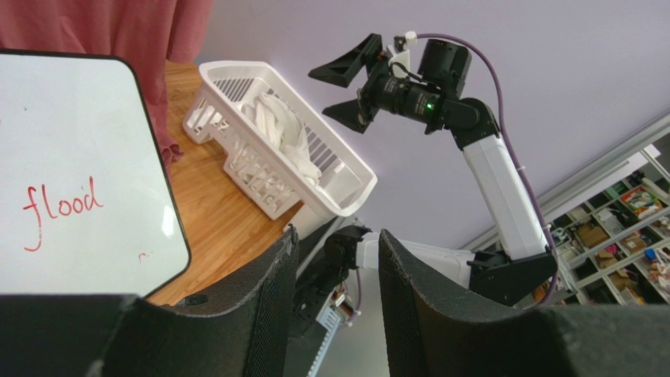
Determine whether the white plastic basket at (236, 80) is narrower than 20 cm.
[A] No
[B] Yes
[A] No
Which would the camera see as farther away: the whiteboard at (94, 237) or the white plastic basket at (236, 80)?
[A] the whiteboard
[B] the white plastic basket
[B] the white plastic basket
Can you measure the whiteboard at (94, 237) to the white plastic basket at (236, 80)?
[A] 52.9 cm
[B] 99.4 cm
[A] 52.9 cm
